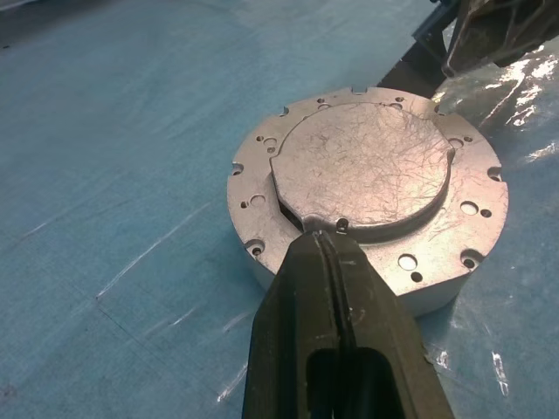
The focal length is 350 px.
Q: the depth at point (141, 77)? (Unit: centimetres)
A: about 27.3 cm
Q: What is the direct line distance between point (224, 54) and point (532, 260)? (Unit: centimetres)
A: about 25.9 cm
Q: How far is point (433, 385) from me, looking through this camera? (Unit: centimetres)
A: about 5.5 cm
Q: Is point (160, 124) more distant from the camera than 14 cm? True or false?
A: true
Q: How far away does point (224, 54) sit from the point where this was shot? (Unit: centimetres)
A: about 28.5 cm
